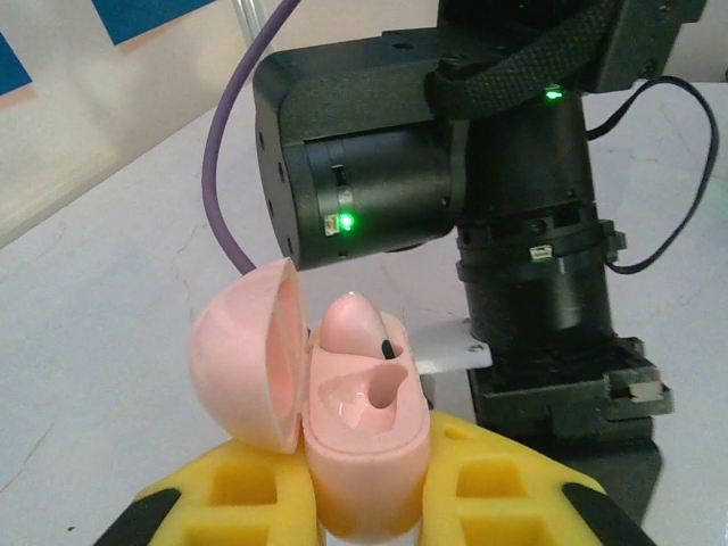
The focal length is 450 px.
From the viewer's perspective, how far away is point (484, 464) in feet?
0.227

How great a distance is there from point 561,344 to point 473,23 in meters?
0.123

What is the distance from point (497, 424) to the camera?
16.3cm

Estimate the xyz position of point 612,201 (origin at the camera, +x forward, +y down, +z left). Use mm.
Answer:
(393, -62, -219)

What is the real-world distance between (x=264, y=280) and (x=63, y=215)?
0.585m

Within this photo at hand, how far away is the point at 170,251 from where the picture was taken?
1.466 feet

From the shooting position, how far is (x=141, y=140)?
665 millimetres

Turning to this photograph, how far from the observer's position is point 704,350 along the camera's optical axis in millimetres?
275

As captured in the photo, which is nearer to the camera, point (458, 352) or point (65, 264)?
point (458, 352)

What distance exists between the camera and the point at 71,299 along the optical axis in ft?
1.363

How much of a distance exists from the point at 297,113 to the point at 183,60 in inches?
27.87

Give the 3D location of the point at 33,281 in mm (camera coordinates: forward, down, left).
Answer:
(447, 9, 335)

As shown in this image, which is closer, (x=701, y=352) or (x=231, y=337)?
(x=231, y=337)

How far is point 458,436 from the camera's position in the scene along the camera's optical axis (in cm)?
7.7

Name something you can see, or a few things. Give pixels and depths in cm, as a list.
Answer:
- clamshell lid [245, 353]: 6.2 cm
- pink charging case [366, 438]: 6.6 cm

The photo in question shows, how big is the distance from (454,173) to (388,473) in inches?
4.04

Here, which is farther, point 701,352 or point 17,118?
point 17,118

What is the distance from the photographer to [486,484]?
70 millimetres
